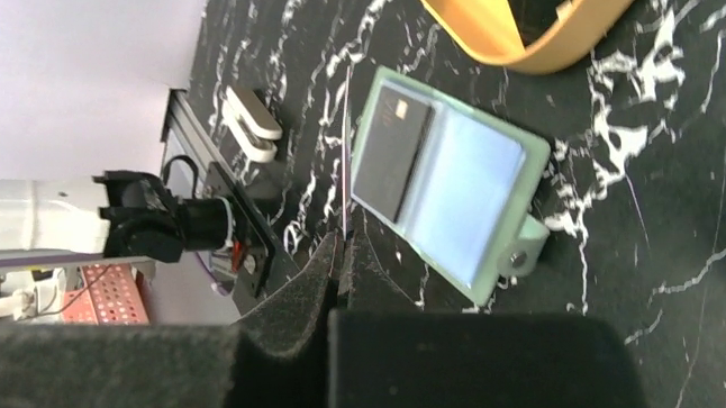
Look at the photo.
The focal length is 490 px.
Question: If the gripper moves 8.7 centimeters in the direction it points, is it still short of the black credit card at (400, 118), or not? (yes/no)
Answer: Yes.

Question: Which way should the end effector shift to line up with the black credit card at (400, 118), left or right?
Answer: right

